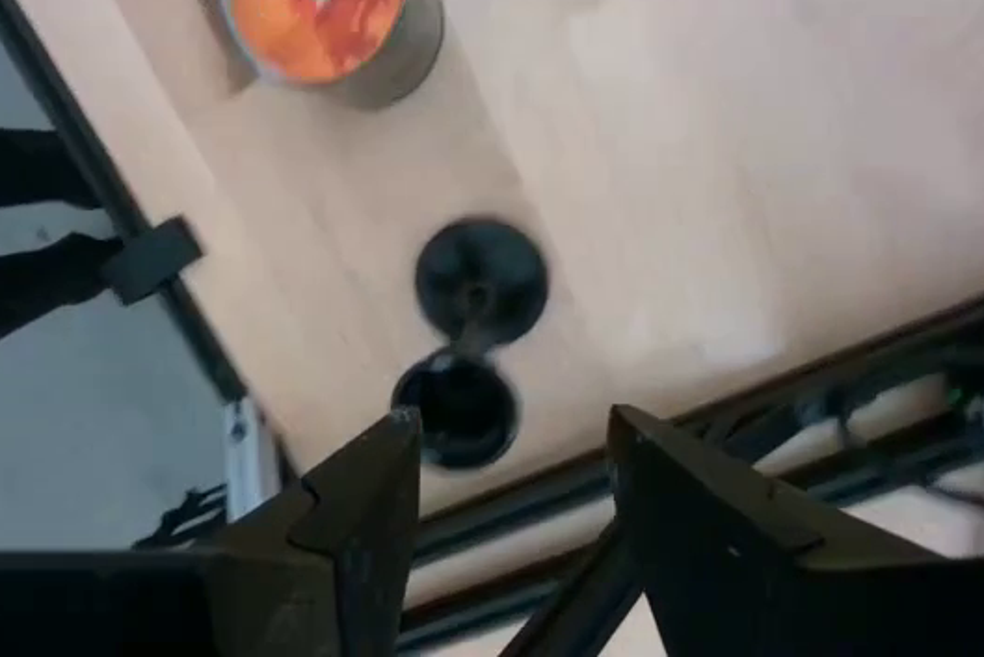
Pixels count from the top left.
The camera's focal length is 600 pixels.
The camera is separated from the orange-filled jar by 215 mm.
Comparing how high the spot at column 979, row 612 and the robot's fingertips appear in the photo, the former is lower.
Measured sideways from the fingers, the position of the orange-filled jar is 50 mm to the left.
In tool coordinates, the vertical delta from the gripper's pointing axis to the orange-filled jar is 75 mm up.
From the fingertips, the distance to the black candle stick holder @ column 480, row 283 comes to 209 mm.
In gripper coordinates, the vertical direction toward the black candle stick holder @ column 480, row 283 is down.
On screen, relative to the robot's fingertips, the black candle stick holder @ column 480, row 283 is higher.
